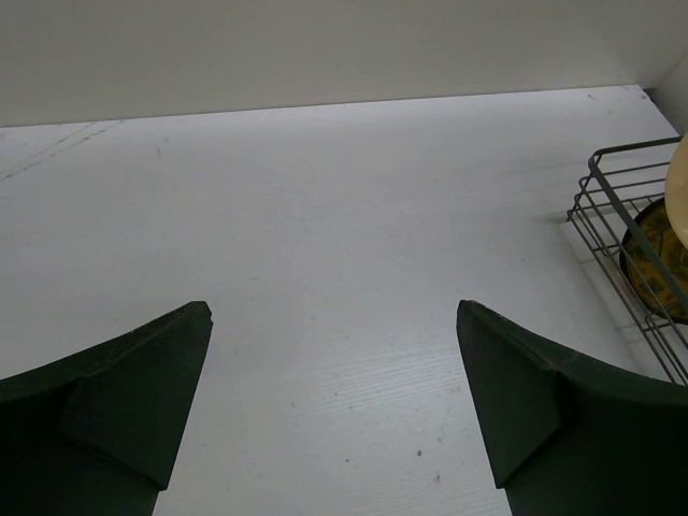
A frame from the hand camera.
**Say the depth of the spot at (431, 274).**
It's about 505 millimeters away.

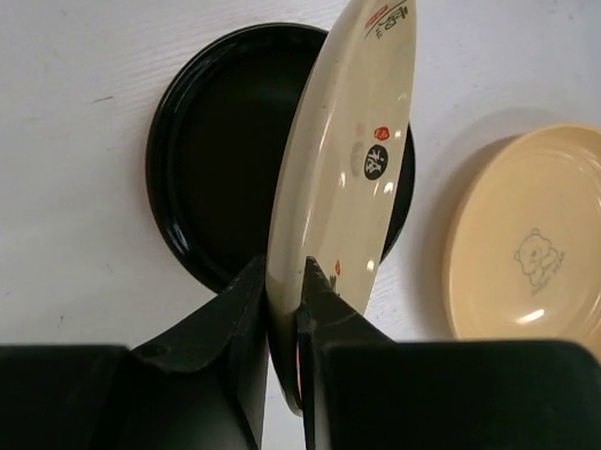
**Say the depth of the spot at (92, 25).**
It's about 215 millimeters away.

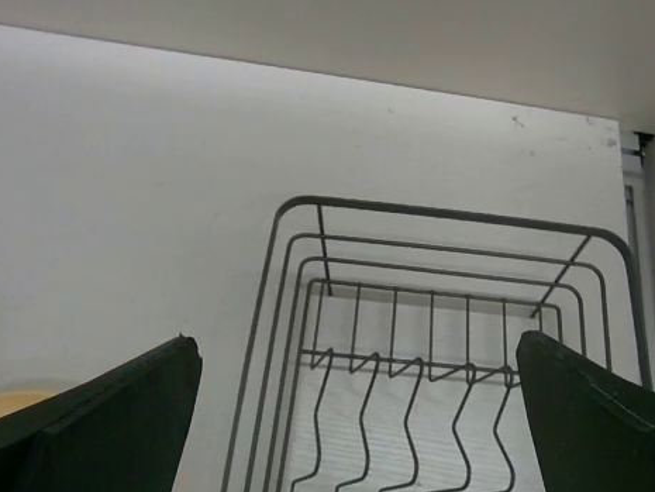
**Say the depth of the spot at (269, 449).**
It's about 413 millimeters away.

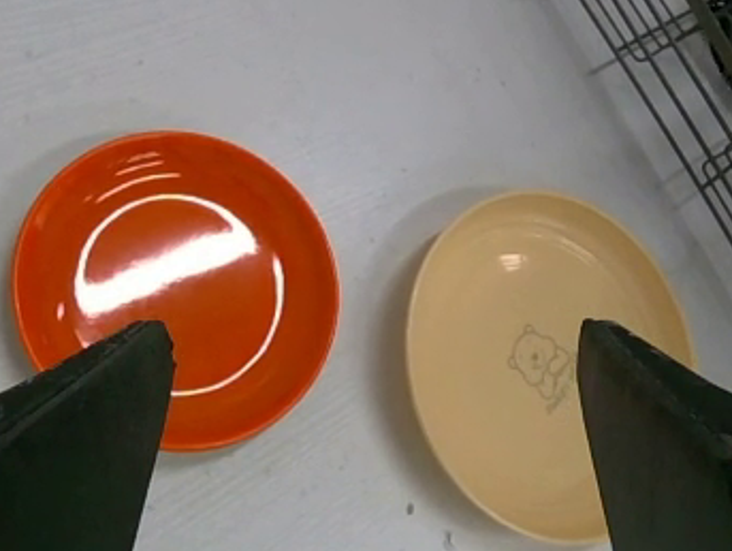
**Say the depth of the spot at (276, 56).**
It's about 466 millimeters away.

